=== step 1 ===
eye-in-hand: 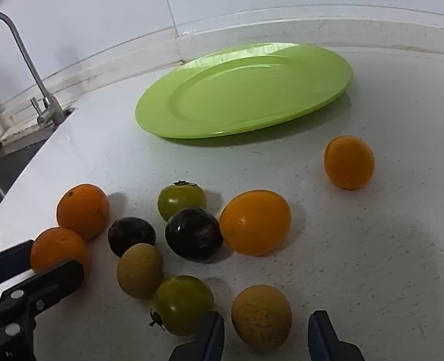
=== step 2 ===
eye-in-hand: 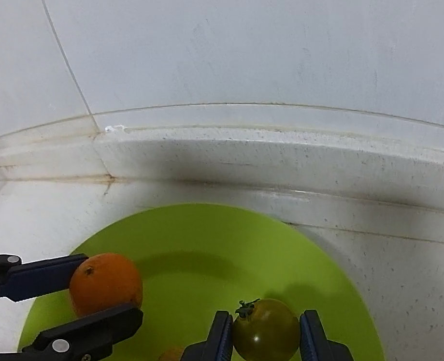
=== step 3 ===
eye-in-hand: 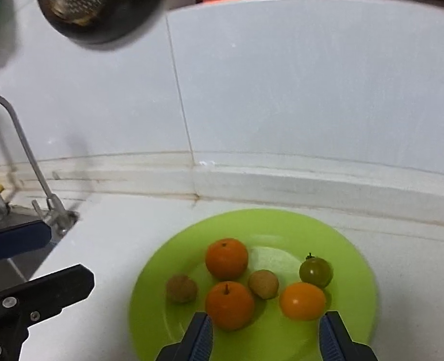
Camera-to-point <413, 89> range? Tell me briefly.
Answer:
It's roughly 246 mm from the lens.
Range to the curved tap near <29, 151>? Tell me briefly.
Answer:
Maybe 372 mm.
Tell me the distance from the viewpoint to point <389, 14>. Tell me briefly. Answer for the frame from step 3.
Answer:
218 mm, roughly.
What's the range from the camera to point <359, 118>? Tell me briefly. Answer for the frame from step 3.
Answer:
It's roughly 288 mm from the lens.
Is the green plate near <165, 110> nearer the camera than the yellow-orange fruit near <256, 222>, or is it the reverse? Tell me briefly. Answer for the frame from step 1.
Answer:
The yellow-orange fruit is closer.
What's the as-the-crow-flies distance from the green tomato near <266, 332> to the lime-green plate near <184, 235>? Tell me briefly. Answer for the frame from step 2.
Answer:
About 92 mm, straight-line.
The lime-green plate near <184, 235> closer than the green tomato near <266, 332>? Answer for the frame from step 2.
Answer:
Nope.
